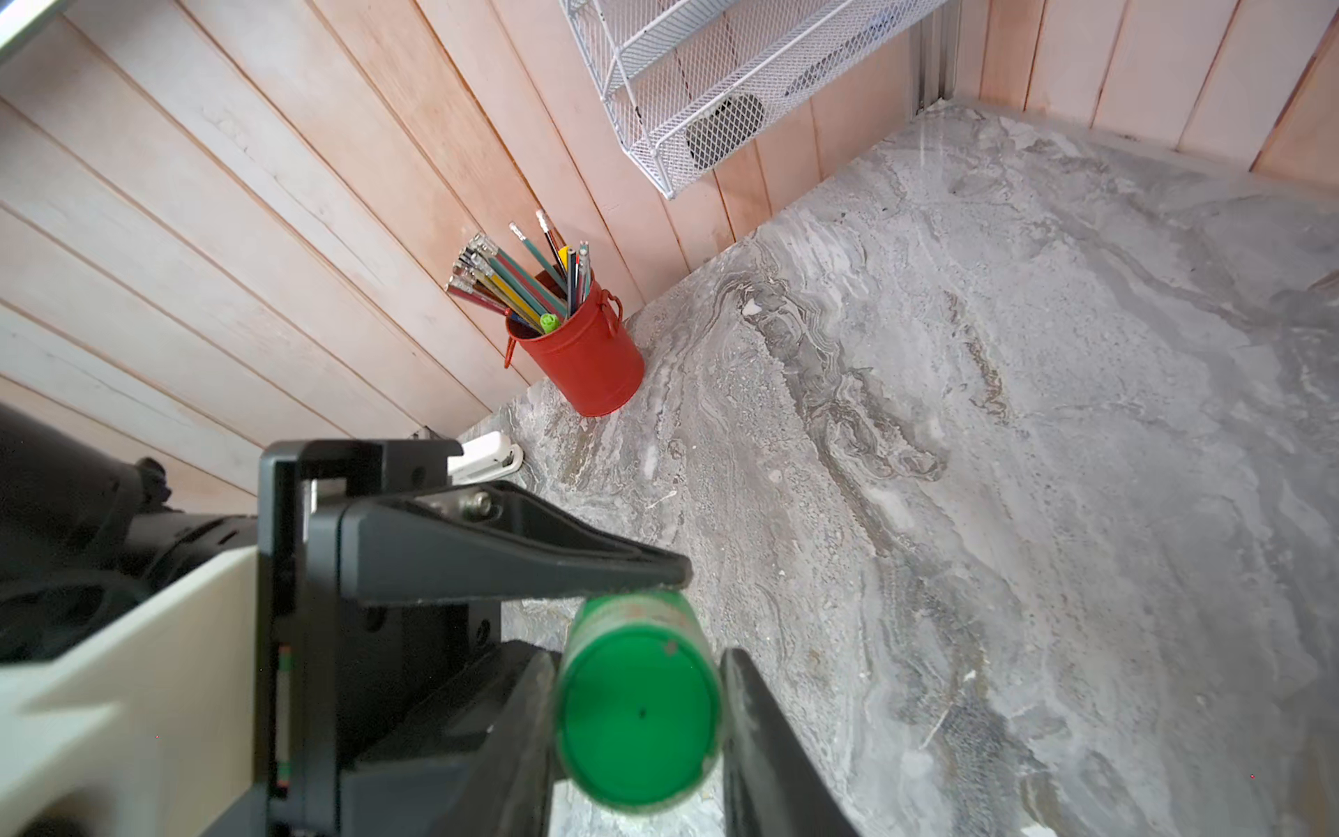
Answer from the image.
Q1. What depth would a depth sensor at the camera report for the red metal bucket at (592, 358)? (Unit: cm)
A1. I'd estimate 43.9 centimeters.

